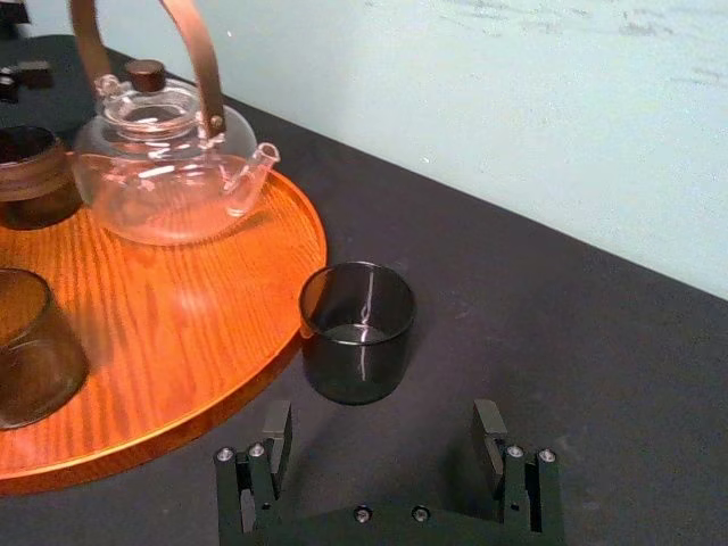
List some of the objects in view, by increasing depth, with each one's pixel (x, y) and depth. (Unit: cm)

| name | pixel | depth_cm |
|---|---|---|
| dark glass cup | [43, 363] | 22.8 |
| round wooden tray | [176, 340] | 28.9 |
| dark glass cup | [357, 317] | 30.2 |
| clear glass teapot | [160, 160] | 31.4 |
| dark glass cup | [38, 189] | 34.4 |

